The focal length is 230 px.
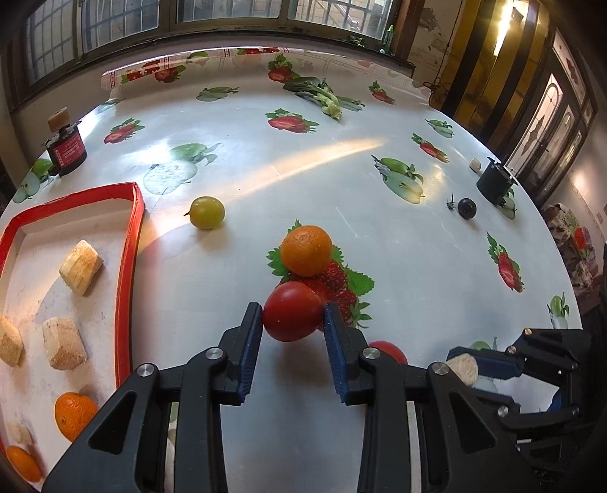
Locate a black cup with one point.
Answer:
(495,182)

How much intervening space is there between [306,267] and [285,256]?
0.055 ft

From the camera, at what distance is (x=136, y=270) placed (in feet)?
0.487

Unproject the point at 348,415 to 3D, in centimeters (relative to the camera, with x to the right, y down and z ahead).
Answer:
(3.5, 10.2, 11.4)

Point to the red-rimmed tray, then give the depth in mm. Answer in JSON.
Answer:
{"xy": [129, 243], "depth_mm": 131}

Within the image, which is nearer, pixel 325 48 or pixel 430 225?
pixel 430 225

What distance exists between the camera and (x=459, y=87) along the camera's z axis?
0.860 meters

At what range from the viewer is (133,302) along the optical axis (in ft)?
0.441

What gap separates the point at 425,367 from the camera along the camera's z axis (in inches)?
5.30

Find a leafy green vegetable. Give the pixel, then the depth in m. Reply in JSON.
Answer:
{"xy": [319, 93], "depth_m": 0.367}

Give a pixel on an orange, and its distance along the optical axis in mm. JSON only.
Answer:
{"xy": [306, 250], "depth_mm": 150}

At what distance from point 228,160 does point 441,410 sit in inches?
10.33

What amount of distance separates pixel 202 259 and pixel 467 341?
0.230 metres

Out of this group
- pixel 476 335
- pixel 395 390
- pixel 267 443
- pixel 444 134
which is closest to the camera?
pixel 395 390

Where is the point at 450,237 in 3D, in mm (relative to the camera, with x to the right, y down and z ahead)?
(178, -13, 218)

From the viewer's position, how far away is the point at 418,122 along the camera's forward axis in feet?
1.436

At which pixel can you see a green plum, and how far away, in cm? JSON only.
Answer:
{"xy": [207, 212], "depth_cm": 16.5}

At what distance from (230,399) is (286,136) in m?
0.291

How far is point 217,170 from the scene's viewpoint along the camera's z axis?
0.727 feet

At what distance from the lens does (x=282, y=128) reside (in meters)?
0.291

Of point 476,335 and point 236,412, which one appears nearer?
point 236,412

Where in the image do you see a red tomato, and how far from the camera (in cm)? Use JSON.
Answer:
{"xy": [291, 312], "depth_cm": 11.3}

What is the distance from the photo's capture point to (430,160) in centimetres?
32.0
